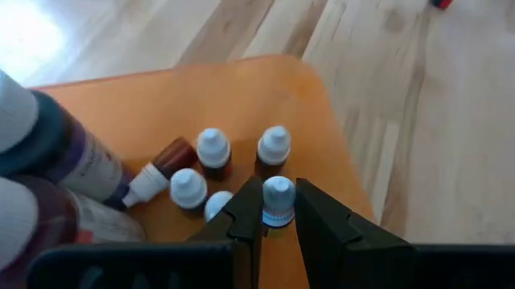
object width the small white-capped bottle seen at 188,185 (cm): 1.7
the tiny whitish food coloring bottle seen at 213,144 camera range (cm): 12.6
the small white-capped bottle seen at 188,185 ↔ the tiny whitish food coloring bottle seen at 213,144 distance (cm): 2.4
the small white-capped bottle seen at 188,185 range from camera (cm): 11.3
